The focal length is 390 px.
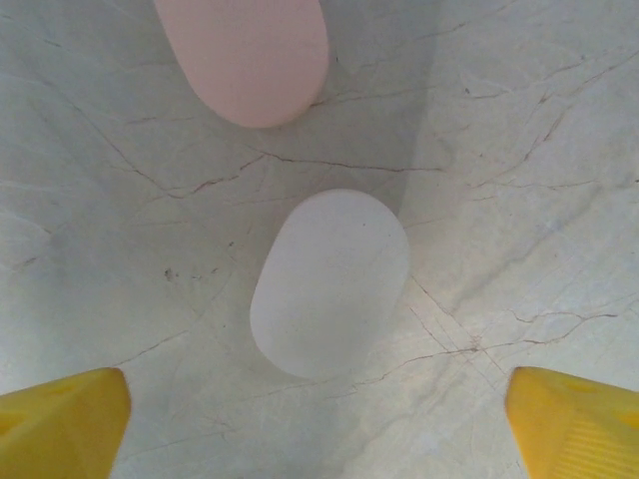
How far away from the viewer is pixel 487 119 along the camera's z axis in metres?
0.13

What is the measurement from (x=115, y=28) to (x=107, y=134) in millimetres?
33

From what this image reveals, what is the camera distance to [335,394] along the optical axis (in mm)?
149

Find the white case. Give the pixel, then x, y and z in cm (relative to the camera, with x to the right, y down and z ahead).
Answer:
(329, 284), at (0.5, 1.4, 12.9)

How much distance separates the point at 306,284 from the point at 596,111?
0.11 meters

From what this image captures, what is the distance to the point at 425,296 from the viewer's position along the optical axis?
0.461 ft

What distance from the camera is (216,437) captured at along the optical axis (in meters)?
0.15

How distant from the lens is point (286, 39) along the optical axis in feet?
0.34

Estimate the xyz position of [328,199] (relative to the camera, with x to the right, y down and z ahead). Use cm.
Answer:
(0.5, -1.4, 12.8)

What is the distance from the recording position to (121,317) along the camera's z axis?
0.472 ft

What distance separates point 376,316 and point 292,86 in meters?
0.08

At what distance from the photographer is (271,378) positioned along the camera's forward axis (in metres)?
0.15

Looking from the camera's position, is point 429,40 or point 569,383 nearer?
point 569,383

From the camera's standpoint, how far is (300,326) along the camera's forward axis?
12.9cm

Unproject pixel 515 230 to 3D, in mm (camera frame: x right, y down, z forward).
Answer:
(70, -4, 135)

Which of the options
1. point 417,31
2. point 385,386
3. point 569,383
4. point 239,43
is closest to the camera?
point 569,383

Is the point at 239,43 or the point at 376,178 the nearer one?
the point at 239,43

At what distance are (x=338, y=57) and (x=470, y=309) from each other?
0.10 metres
